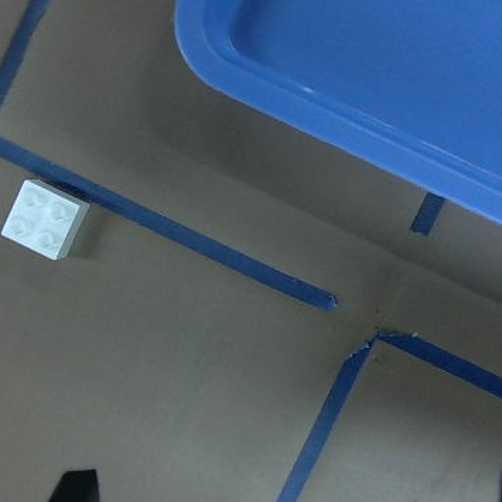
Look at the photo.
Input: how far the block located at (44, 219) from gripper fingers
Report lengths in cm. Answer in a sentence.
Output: The block located at (44, 219) sits 20.6 cm from the gripper's fingertips.
